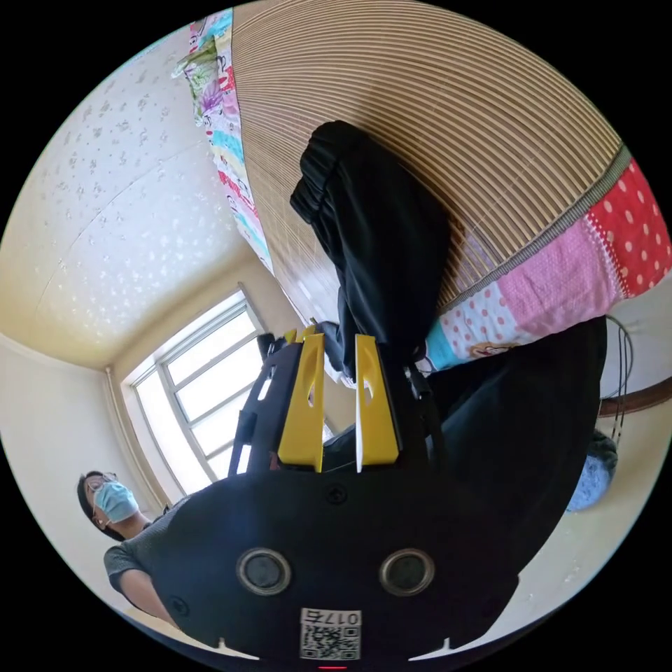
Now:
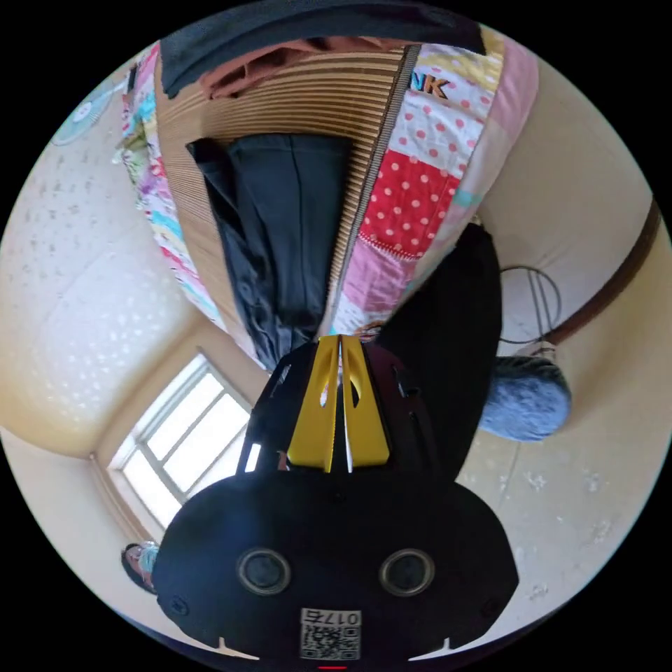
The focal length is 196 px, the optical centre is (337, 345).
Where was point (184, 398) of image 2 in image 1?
[214, 331]
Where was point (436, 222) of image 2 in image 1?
moved
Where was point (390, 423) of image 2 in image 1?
on the gripper
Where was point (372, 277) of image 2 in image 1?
[571, 290]
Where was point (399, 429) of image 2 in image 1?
on the gripper
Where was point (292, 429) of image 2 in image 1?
on the gripper
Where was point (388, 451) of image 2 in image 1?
on the gripper
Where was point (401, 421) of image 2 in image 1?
on the gripper
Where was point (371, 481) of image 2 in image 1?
on the gripper
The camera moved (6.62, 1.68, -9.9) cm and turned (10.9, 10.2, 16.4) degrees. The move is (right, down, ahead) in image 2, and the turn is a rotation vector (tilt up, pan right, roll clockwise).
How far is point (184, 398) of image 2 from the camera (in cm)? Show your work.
Same point in image 1: (214, 331)
Lens distortion: too large to triangulate
Depth ~ 127.9 cm
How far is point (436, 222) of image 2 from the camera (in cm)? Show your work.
Same point in image 1: it moved, so can't triangulate
Depth ~ 12.2 cm
